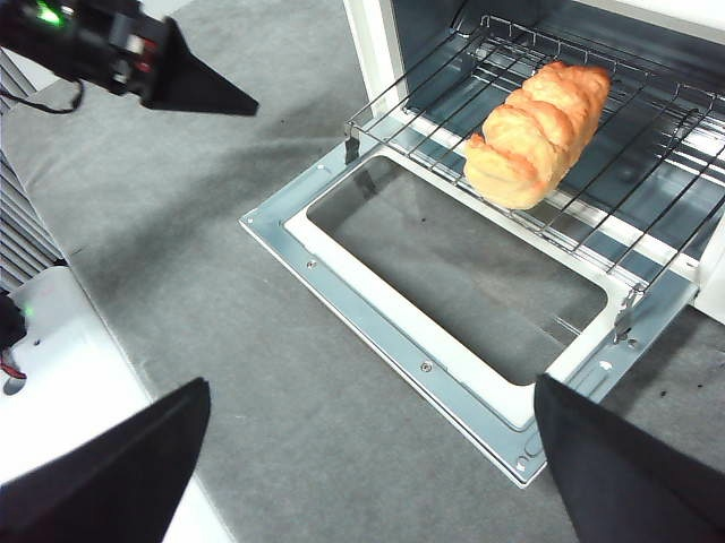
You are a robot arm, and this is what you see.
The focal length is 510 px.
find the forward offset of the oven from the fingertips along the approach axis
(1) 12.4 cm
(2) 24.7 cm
2
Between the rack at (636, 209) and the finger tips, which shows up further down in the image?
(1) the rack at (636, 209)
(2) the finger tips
2
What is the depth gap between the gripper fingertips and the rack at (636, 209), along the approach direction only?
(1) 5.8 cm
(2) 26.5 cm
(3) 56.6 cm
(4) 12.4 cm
2
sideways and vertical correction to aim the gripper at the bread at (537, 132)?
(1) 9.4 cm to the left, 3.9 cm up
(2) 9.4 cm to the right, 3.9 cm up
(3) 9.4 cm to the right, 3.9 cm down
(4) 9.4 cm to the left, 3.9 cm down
2
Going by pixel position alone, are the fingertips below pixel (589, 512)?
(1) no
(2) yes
1
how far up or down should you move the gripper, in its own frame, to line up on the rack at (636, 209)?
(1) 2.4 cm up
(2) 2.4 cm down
2
